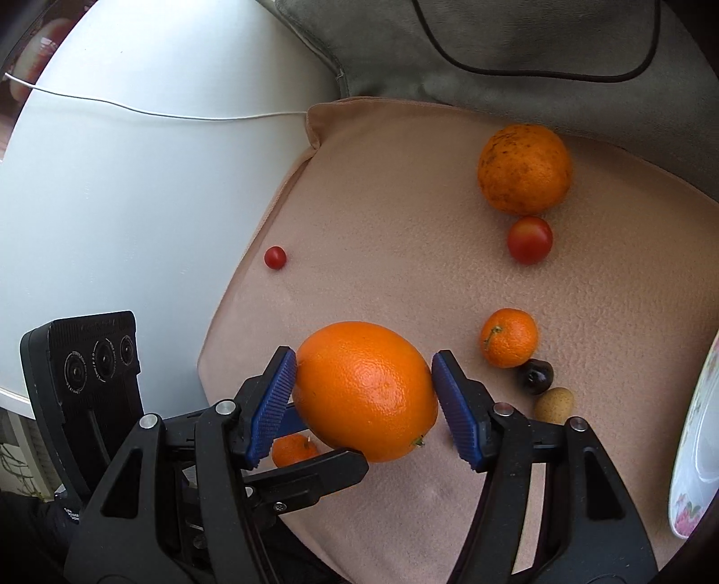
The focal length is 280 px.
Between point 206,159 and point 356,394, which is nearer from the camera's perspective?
point 356,394

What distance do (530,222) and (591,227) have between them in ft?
0.194

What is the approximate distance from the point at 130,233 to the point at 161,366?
0.226 meters

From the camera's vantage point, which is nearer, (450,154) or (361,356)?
(361,356)

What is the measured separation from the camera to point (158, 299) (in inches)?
12.56

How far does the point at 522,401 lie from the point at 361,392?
0.120 meters

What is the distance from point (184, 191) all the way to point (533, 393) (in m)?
0.410

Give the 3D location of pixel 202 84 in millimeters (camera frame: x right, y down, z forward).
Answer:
(-195, -249, 228)

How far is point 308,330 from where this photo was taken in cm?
27.7

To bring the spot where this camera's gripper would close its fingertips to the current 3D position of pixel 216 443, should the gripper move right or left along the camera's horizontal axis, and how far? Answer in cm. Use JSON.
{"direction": "left", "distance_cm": 4.3}

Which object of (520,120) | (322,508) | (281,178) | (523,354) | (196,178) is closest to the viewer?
(523,354)

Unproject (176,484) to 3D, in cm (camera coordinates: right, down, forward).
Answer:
(-6.3, 6.7, 5.9)

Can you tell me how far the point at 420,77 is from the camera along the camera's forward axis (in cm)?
20.8

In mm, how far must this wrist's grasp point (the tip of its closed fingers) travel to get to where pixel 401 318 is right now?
100

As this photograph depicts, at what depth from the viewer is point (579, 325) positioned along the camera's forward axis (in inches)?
5.59

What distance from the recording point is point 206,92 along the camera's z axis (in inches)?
9.36

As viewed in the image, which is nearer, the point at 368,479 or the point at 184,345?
the point at 368,479

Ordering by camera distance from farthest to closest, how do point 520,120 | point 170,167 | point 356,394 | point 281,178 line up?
point 281,178 → point 170,167 → point 520,120 → point 356,394

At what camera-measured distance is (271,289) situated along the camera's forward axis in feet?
1.083

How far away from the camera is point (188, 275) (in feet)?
1.104

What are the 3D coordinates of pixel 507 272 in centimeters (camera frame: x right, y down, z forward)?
(10.7, -1.0, 18.4)

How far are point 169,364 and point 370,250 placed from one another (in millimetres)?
379

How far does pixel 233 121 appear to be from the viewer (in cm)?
28.2

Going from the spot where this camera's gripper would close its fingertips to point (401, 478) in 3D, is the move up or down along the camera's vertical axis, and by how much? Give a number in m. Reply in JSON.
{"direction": "down", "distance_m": 0.113}

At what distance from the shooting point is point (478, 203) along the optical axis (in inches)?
8.29

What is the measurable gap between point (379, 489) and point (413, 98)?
1.259 ft

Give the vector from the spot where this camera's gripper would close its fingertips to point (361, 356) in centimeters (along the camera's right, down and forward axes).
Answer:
(-0.1, -0.6, -1.0)
